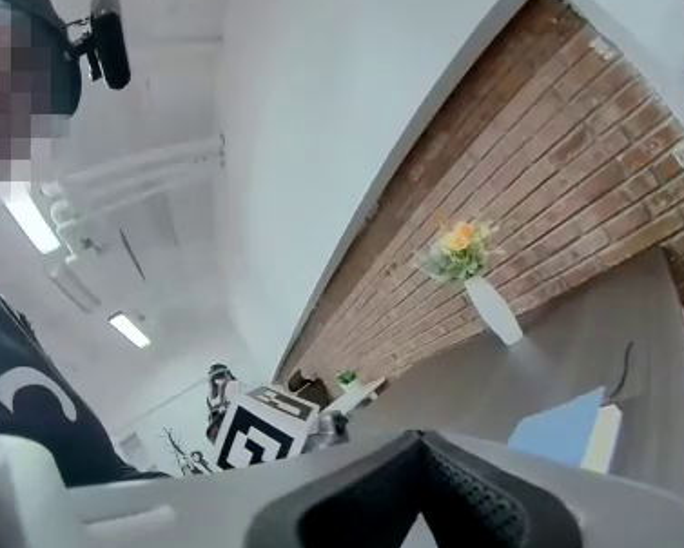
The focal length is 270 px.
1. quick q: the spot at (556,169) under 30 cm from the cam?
no
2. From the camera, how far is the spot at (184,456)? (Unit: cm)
The depth is 378.2 cm.
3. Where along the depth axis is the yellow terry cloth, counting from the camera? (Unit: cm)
I don't see any yellow terry cloth in this image.
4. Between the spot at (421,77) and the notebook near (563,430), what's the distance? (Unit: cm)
It comes to 82.2 cm.
